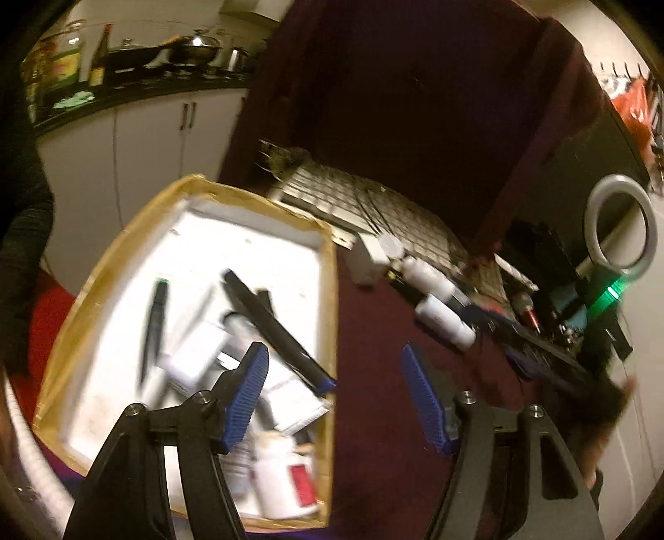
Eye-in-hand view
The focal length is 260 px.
I need the actual distance from pixel (278, 92) to pixel (189, 420), not the on-screen one.
A. 36.4 cm B. 76.7 cm C. 340.7 cm D. 161.6 cm
A
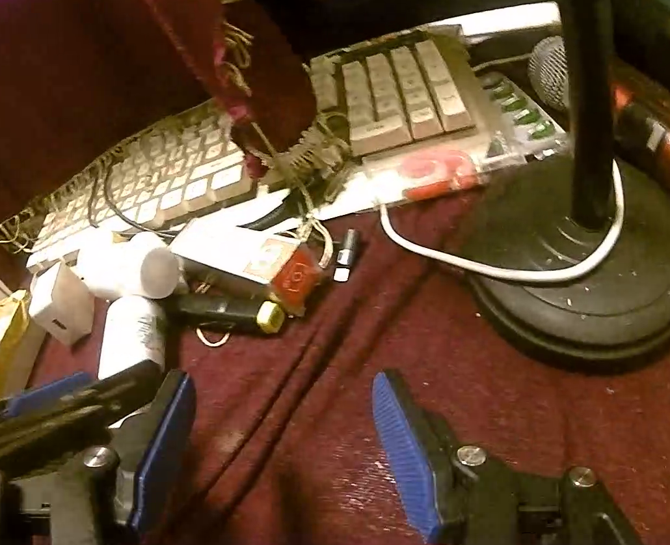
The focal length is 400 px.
I need the actual distance from pixel (484, 258) to pixel (460, 432), not the on-screen one.
A. 4.6 cm B. 9.2 cm C. 6.5 cm
C
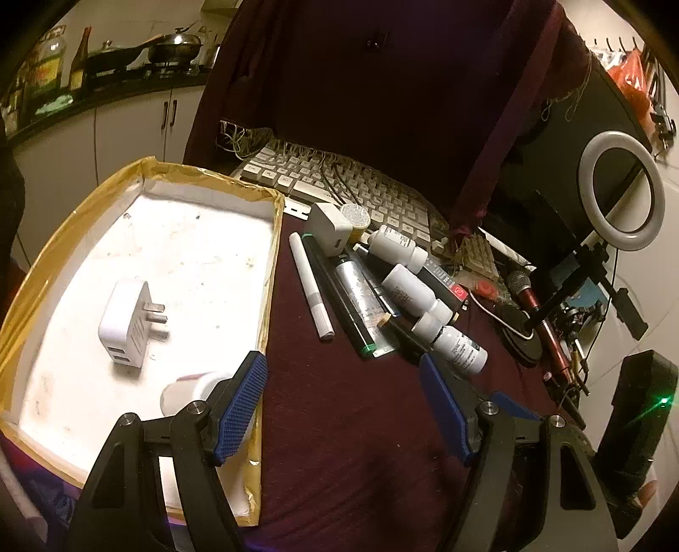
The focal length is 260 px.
I need the actual distance from pixel (441, 247) to pixel (489, 391), not the on-screen one.
A. 10.4 cm B. 20.9 cm C. 85.2 cm D. 42.2 cm
B
